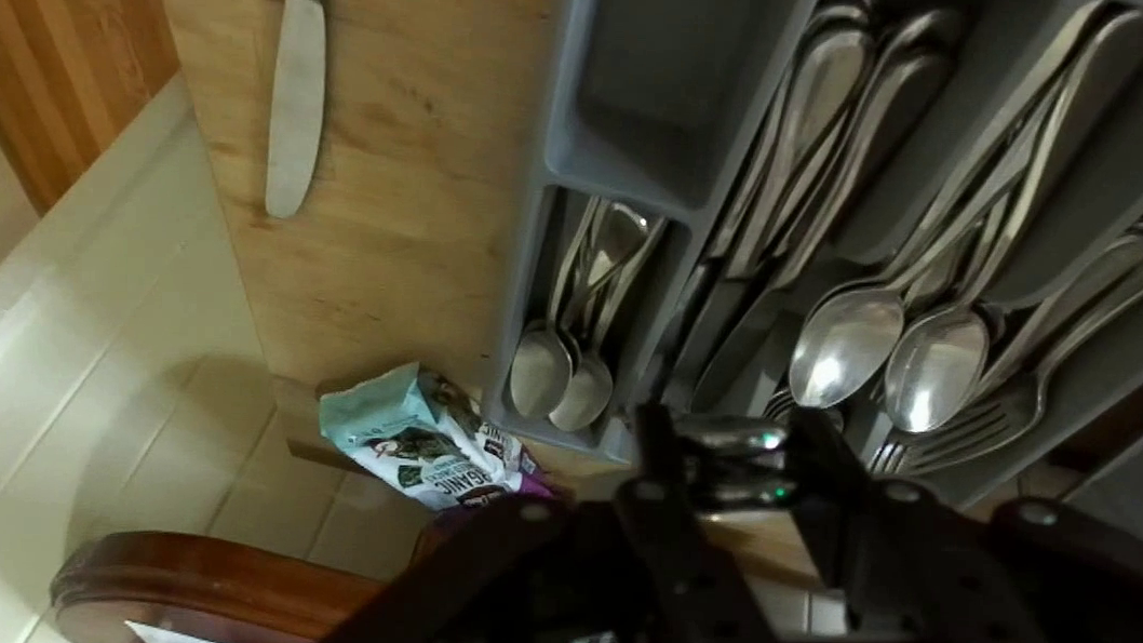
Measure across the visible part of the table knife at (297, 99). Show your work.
Physical size ≈ 2.4 cm
Endpoints: (271, 97), (324, 102)
Apparent size = √((324 − 271)² + (102 − 97)²) = 53 px
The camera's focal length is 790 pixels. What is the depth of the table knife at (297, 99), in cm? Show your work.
Depth = focal length × physical size ÷ apparent size = 790 × 2.4 ÷ 53 = 35.8 cm
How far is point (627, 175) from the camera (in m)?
0.294
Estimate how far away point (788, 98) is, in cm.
27.0
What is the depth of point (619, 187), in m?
0.290
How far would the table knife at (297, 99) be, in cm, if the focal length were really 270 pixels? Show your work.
Depth = focal length × physical size ÷ apparent size = 270 × 2.4 ÷ 53 = 12.2 cm
